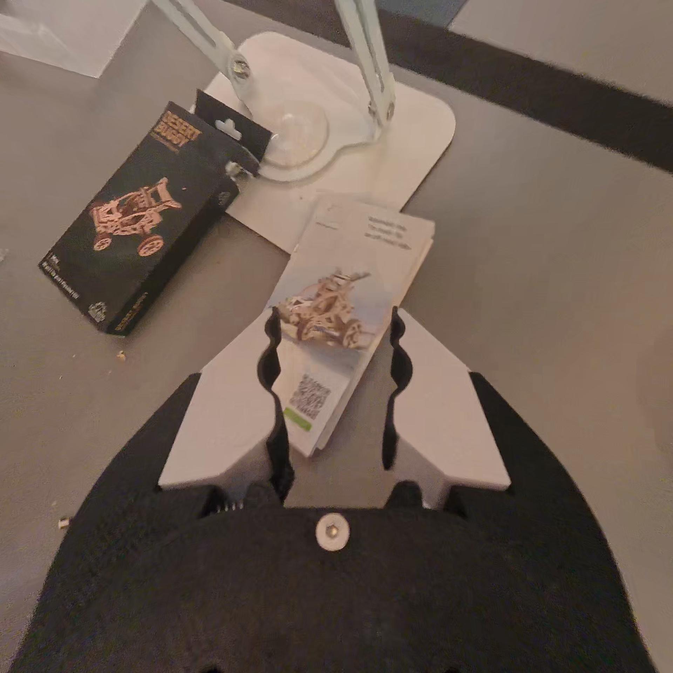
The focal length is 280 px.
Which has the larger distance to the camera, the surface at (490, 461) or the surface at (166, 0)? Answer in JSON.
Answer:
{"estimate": "surface at (166, 0)"}
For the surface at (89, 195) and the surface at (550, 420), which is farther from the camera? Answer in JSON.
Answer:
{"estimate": "surface at (89, 195)"}
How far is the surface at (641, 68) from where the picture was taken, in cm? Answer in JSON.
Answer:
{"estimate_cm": 20.3}
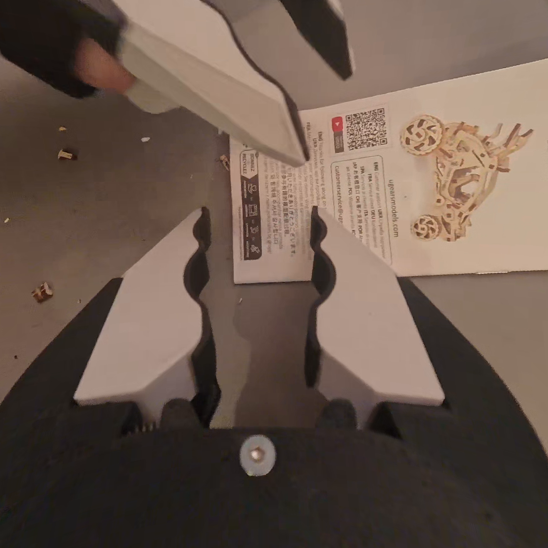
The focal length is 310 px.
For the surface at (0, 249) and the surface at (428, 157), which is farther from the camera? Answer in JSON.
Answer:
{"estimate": "surface at (0, 249)"}
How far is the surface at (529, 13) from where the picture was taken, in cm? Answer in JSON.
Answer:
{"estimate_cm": 14.2}
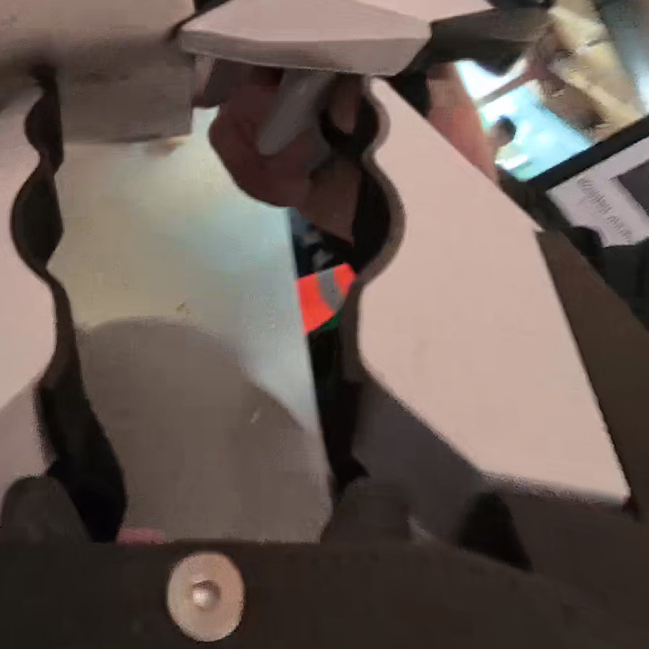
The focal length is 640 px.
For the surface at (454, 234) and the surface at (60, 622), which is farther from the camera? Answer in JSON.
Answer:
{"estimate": "surface at (454, 234)"}
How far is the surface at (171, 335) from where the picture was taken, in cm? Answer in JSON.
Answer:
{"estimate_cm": 29.8}
